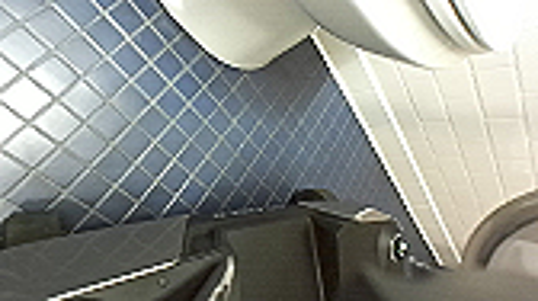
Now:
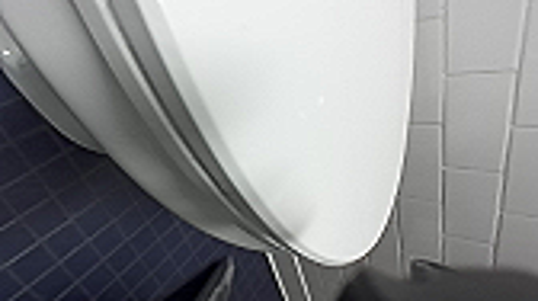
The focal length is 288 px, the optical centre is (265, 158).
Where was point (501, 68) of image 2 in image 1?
out of view
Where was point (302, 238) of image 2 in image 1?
[469, 10]
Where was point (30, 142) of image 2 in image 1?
[197, 66]
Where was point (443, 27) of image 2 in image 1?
out of view
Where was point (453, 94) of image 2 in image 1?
out of view
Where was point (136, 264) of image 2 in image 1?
[281, 155]
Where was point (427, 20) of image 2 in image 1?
out of view
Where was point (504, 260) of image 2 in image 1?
out of view
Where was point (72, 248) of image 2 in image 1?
[240, 143]
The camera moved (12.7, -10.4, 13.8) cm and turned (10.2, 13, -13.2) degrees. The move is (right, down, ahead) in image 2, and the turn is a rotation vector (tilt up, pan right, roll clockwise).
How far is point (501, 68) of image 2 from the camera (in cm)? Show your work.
Same point in image 1: out of view, so can't triangulate
Depth ~ 37.1 cm
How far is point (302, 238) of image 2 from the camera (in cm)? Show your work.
Same point in image 1: (469, 10)
Lens distortion: small
With the camera's turn undone = (469, 10) rotated by (-10.2, -13, 13.2) degrees = (393, 117)
Shift in y = 117 - 238 = -121 px
Pixels from centre = 117 - 158 = -41 px
Depth = (focal length * move down - pixels from centre * move ahead) / shift = (288 * (-10.4) - (-41) * 13.8) / (-121) = (-2995.2 - (-565.8)) / (-121) = -2429.4 / (-121) = 20.1 cm
